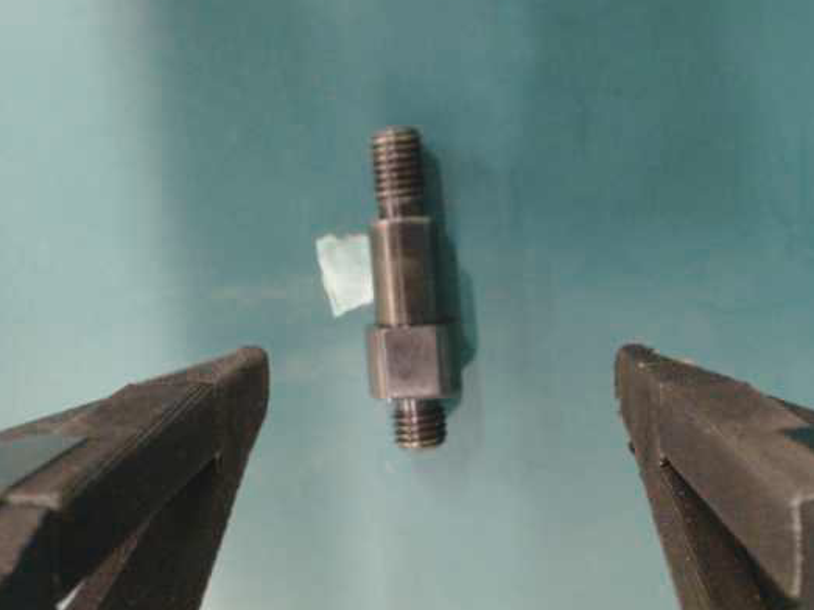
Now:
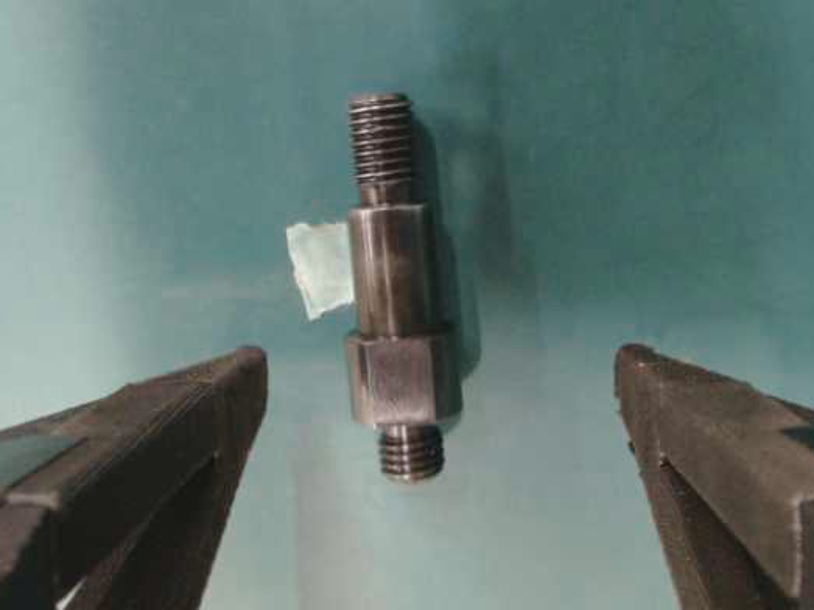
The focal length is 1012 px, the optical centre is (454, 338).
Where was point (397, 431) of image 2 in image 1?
[407, 405]
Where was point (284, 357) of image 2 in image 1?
[311, 346]
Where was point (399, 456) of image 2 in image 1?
[409, 427]
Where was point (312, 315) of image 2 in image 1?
[336, 312]
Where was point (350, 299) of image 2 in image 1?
[370, 298]
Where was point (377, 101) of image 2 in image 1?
[392, 134]
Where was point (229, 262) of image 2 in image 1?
[269, 266]
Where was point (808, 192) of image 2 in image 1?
[746, 209]
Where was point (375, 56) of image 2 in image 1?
[392, 98]
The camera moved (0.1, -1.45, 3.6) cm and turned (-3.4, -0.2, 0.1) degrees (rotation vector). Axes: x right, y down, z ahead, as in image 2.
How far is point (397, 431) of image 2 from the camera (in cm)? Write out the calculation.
In image 1: (407, 405)
Lens distortion: small
With the camera's turn undone = (407, 405) rotated by (3.4, 0.2, -0.1) degrees = (411, 345)
Shift in y = 345 - 431 = -86 px
Pixels from centre = 345 - 338 = 7 px
Depth = (focal length × move down - pixels from centre × move ahead) / shift = (1012 × (-1.45) - 7 × 3.6) / (-86) = (-1467.4 - 25.2) / (-86) = -1492.6 / (-86) = 17.4 cm
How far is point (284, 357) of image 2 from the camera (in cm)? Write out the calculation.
In image 1: (311, 346)
Lens distortion: small
With the camera's turn undone = (311, 346) rotated by (3.4, 0.2, -0.1) degrees = (314, 286)
Shift in y = 286 - 357 = -71 px
Pixels from centre = 286 - 338 = -52 px
Depth = (focal length × move down - pixels from centre × move ahead) / shift = (1012 × (-1.45) - (-52) × 3.6) / (-71) = (-1467.4 - (-187.2)) / (-71) = -1280.2 / (-71) = 18.0 cm
